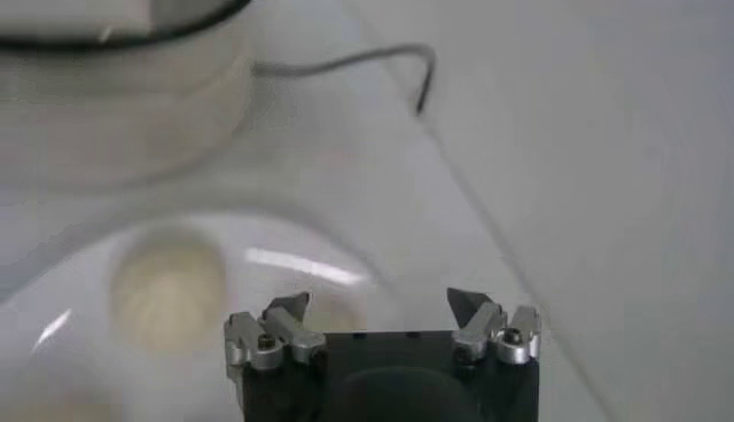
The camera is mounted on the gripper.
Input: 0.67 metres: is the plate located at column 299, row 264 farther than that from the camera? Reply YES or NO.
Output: NO
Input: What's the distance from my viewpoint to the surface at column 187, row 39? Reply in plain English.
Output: The depth at the surface at column 187, row 39 is 0.258 metres.
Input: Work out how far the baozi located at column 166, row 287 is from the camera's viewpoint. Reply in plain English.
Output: The depth at the baozi located at column 166, row 287 is 0.304 metres.
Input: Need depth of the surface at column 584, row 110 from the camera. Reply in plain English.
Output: From the lens, the surface at column 584, row 110 is about 0.318 metres away.
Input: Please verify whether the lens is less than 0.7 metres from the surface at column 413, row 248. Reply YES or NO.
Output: YES
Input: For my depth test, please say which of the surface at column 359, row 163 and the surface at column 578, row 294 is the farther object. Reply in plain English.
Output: Between the surface at column 359, row 163 and the surface at column 578, row 294, the one lying at greater depth is the surface at column 359, row 163.
